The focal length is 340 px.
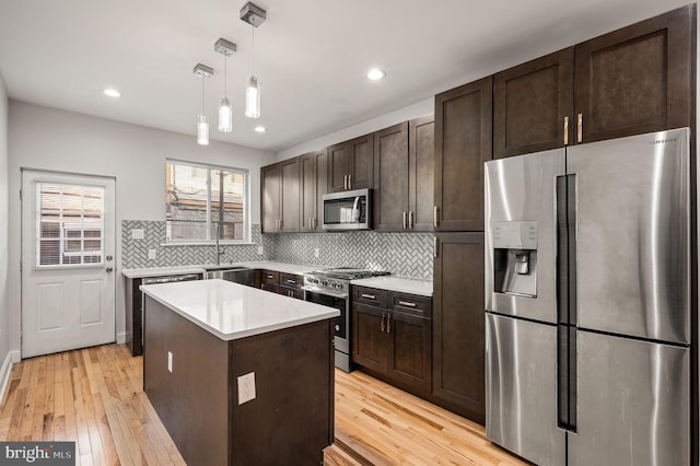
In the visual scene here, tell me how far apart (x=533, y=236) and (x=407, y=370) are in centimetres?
156

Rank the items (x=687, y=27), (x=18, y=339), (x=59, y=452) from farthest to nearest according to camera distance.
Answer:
(x=18, y=339), (x=59, y=452), (x=687, y=27)

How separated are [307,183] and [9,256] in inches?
126

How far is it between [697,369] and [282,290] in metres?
3.74

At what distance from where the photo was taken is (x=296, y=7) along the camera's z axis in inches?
80.6

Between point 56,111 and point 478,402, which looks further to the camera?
point 56,111

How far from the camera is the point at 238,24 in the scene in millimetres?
2223

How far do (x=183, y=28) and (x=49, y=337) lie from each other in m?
3.66

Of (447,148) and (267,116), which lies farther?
(267,116)

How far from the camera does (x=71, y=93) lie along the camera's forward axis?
3369 mm

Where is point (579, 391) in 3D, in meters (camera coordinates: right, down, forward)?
(1.23, 0.85, 1.84)

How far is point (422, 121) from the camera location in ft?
10.2

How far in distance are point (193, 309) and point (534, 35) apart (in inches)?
110

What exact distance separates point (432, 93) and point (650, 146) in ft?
6.66

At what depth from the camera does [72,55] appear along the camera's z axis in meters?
2.62

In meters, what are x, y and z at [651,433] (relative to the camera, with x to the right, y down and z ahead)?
(1.44, 0.96, 1.64)

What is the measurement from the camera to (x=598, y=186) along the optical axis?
1.80 m

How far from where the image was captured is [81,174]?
3.96 meters

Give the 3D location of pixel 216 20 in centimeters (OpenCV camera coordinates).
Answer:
(-85, -135, 217)

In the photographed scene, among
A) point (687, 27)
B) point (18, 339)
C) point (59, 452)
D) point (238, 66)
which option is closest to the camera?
point (687, 27)

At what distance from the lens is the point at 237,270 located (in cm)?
468

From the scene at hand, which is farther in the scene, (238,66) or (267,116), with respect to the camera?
(267,116)

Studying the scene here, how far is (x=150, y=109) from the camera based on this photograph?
3.79m
